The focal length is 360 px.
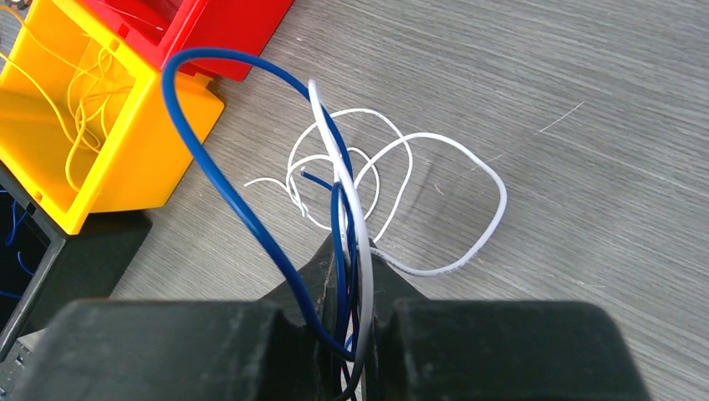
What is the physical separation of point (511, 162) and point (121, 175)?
0.801ft

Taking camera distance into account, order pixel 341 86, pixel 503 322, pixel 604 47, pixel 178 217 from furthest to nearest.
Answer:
pixel 178 217 → pixel 341 86 → pixel 604 47 → pixel 503 322

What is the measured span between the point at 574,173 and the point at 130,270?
0.349 m

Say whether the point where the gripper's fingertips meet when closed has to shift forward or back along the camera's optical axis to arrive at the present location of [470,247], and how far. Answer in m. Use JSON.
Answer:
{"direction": "forward", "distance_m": 0.079}

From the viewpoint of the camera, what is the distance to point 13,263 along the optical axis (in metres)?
0.307

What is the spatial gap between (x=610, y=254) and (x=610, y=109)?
0.269 feet

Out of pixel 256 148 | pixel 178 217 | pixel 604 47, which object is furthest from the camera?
pixel 178 217

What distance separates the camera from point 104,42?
205 millimetres

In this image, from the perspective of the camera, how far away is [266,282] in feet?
0.895

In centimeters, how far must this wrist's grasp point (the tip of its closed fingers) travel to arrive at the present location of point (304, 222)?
11.7

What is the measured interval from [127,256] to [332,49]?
0.770 ft

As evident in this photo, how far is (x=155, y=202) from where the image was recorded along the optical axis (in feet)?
0.917

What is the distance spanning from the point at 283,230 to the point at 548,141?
7.27 inches

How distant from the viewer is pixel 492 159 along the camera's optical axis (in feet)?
0.727

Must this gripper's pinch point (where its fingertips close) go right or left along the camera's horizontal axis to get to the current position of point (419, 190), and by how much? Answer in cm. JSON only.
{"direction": "right", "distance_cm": 4.4}

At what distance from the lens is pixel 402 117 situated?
0.237 m

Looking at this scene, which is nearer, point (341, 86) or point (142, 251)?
point (341, 86)

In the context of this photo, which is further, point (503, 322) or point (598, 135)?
point (598, 135)

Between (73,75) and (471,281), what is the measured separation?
1.201 ft

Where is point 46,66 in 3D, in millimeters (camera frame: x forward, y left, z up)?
(293, 254, 111)

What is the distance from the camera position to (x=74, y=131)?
0.980ft

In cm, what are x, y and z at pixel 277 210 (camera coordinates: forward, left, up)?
(26.7, 5.9, -0.7)

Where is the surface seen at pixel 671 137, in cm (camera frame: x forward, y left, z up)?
(19.4, -17.1, 3.5)

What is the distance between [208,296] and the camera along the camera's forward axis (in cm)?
28.9

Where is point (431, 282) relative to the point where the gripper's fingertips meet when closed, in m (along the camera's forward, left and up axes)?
(0.087, -0.052, -0.036)

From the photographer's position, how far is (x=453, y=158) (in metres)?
0.228
